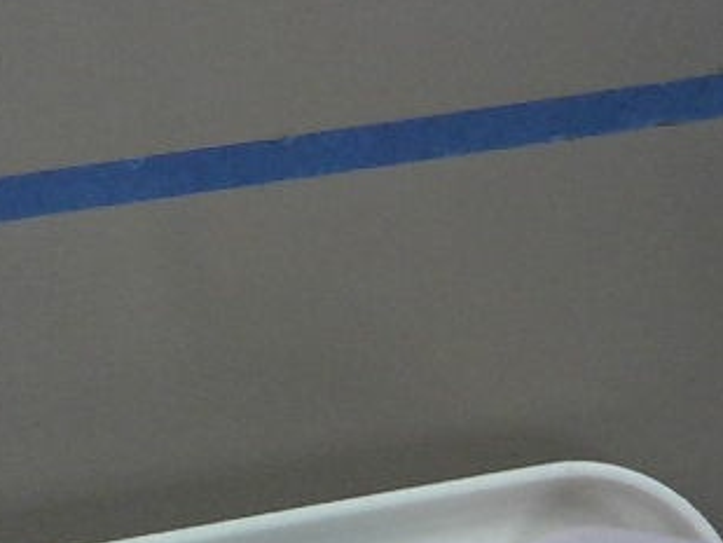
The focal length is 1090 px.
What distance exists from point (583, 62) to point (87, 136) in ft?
0.37

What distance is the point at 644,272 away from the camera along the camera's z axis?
23.8 cm

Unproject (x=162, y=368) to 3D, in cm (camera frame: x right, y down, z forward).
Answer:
(-4.3, 2.1, 23.8)

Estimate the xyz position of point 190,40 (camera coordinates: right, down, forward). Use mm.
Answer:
(-38, -52, 243)

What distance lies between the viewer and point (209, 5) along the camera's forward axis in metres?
0.24

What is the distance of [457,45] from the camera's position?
0.24 m

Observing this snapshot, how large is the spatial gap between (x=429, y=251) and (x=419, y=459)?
0.04 m

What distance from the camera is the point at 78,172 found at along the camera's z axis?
24.1 centimetres

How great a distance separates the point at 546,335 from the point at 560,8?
74 mm

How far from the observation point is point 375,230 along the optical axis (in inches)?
9.43

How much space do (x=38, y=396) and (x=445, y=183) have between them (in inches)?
3.92

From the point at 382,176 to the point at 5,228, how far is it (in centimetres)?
8.3

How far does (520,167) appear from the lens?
240mm

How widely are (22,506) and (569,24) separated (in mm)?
159

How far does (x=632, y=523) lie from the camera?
0.23 meters

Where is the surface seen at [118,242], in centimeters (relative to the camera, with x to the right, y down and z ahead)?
(-5.3, -0.6, 24.0)

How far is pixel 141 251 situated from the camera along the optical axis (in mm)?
240

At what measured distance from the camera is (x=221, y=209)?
24.0 cm
